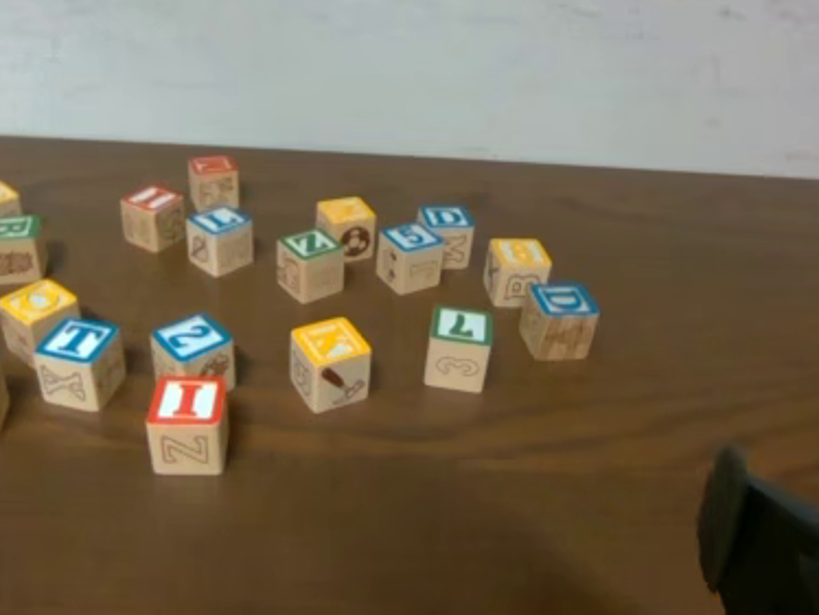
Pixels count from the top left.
From the end effector fingertips to the cube at (331, 355) it is 0.234 meters.
